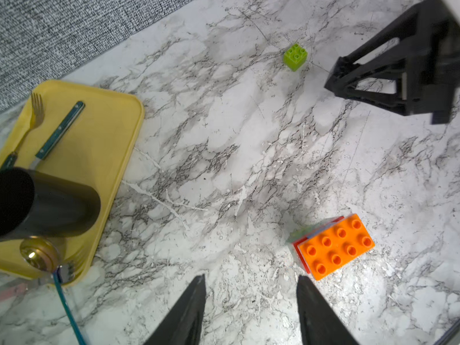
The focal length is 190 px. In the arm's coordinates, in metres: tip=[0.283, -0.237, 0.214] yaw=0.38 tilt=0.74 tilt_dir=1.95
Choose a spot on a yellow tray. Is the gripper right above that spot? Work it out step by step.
Yellow tray: pixel (99, 125)
Spot straight below the gripper: (247, 249)
Offset right in the picture ≈ -0.254 m
Offset up in the picture ≈ 0.190 m
Picture right, in the arm's axes = (cos(yaw), sin(yaw)) = (cos(0.38), sin(0.38)) = (0.929, 0.371)
Picture up, in the arm's axes = (-sin(yaw), cos(yaw)) = (-0.371, 0.929)
Move = offset right × picture right + offset up × picture up = -0.254 × (0.929, 0.371) + 0.190 × (-0.371, 0.929) = (-0.306, 0.082) m
New position = tip + move = (0.283, -0.237) + (-0.306, 0.082) = (-0.023, -0.155) m
Distance to move = √((-0.306)² + 0.082²) = 0.317 m
Lined up (within 0.02 m)? 0.317 ≥ 0.02, so no
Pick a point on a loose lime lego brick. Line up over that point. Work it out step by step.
Loose lime lego brick: pixel (295, 57)
Spot straight below the gripper: (247, 249)
Offset right in the picture ≈ 0.086 m
Offset up in the picture ≈ 0.302 m
Picture right, in the arm's axes = (cos(yaw), sin(yaw)) = (cos(0.38), sin(0.38)) = (0.929, 0.371)
Picture up, in the arm's axes = (-sin(yaw), cos(yaw)) = (-0.371, 0.929)
Move = offset right × picture right + offset up × picture up = 0.086 × (0.929, 0.371) + 0.302 × (-0.371, 0.929) = (-0.032, 0.312) m
New position = tip + move = (0.283, -0.237) + (-0.032, 0.312) = (0.251, 0.075) m
Distance to move = √((-0.032)² + 0.312²) = 0.314 m
Lined up before the move (within 0.02 m)? 0.314 ≥ 0.02, so no
